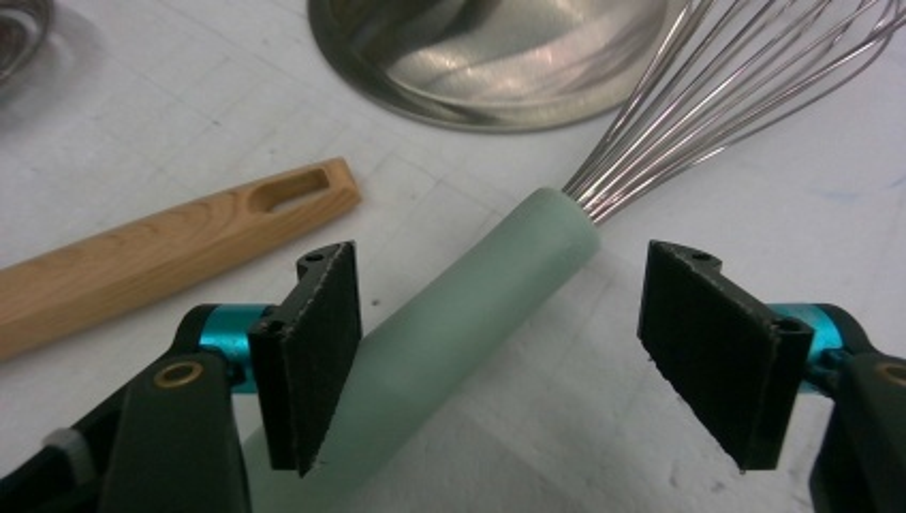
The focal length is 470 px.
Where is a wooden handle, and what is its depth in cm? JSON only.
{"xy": [114, 272], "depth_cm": 11.5}
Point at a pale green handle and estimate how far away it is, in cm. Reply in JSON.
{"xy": [432, 343], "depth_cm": 10.4}
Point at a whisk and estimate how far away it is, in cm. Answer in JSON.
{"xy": [753, 58], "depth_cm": 15.8}
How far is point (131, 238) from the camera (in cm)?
11.8
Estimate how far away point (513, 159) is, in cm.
14.5
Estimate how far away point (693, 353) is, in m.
0.077
